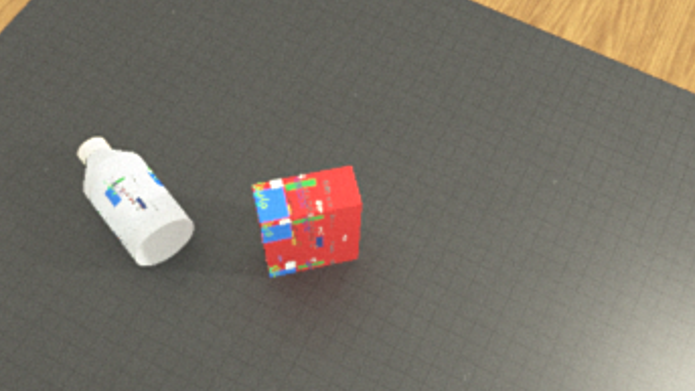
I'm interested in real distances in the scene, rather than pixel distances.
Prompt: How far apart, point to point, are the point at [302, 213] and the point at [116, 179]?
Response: 20.1 centimetres

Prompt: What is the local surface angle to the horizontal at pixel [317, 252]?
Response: 90 deg

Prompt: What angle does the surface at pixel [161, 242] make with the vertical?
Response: 1 deg

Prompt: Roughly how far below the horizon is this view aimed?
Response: 62 deg

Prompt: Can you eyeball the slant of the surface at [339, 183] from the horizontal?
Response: 0 deg

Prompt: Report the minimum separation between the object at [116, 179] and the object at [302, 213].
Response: 6.6 centimetres

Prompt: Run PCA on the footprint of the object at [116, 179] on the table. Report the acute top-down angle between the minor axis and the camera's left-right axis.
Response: 40 deg

